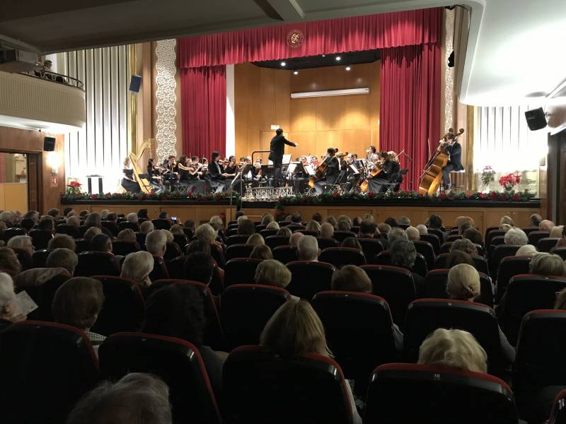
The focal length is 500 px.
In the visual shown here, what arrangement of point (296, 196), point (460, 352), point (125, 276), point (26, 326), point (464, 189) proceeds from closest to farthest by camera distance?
point (460, 352), point (26, 326), point (125, 276), point (296, 196), point (464, 189)

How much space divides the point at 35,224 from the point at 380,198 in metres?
6.09

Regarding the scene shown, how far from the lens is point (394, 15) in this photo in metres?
13.8

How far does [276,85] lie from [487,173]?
361 inches

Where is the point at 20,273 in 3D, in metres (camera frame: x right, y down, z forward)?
(-1.57, 0.37, 2.96)

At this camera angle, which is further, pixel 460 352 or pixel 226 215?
pixel 226 215

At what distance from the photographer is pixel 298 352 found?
1.57 m

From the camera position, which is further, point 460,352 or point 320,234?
point 320,234

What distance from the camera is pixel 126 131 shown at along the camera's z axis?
631 inches

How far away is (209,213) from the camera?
10836 millimetres

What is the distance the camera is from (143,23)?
5.39 metres

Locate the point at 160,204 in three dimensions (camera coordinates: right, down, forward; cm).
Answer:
(-283, -17, 1144)

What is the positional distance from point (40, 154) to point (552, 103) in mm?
12281

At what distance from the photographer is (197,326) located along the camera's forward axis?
1890 millimetres

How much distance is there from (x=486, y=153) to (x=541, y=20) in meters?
8.63

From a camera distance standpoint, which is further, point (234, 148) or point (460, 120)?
point (234, 148)

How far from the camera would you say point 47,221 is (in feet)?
19.9

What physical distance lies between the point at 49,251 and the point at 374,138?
599 inches

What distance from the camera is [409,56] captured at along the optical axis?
47.4 feet

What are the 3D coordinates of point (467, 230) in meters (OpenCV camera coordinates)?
(1.89, 0.18, 5.08)

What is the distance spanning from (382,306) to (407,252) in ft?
5.01

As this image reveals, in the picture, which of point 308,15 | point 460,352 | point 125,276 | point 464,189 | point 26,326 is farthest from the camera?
point 464,189

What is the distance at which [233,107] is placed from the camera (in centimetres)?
1702
